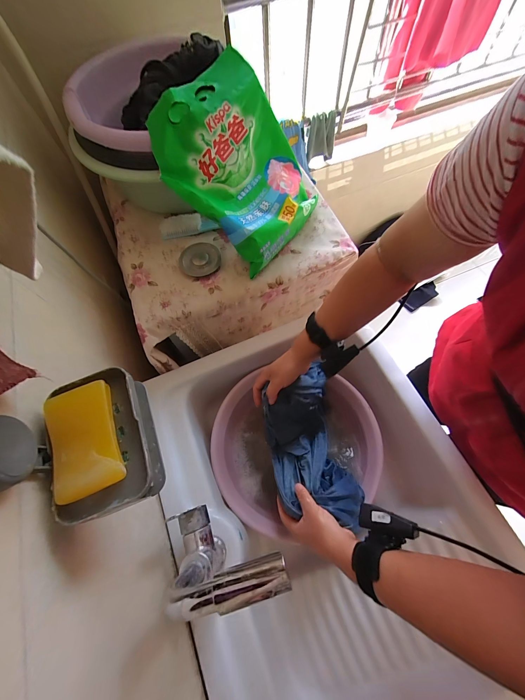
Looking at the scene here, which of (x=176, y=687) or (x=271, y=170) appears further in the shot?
(x=271, y=170)

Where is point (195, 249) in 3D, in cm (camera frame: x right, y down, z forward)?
(-13.5, -20.3, 54.3)

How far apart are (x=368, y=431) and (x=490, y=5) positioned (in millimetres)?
1247

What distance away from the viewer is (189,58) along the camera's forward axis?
1.653 ft

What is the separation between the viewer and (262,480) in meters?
0.585

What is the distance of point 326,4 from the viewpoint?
0.699 m

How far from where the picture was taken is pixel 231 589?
23.0 cm

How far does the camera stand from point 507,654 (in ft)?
0.747

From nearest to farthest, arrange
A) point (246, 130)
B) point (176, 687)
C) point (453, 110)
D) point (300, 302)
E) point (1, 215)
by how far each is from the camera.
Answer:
point (1, 215) → point (176, 687) → point (246, 130) → point (300, 302) → point (453, 110)

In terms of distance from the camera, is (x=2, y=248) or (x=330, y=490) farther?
(x=330, y=490)

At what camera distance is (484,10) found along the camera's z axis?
772 millimetres

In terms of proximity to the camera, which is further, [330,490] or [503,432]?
[330,490]

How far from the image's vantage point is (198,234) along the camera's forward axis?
56.9 cm

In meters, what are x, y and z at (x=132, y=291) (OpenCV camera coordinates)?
(-0.251, -0.113, 0.519)

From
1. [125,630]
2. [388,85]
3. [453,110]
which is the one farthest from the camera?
[453,110]

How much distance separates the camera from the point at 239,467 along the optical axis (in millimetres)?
604

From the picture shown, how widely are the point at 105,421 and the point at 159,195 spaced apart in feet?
1.613

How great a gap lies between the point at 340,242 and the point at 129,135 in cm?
41.7

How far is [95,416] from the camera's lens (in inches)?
10.52

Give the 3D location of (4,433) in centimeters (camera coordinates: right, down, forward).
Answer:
(-20.1, 6.5, 21.0)

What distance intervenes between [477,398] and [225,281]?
449mm

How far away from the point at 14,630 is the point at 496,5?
157.7 centimetres

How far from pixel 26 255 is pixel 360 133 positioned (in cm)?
129.7
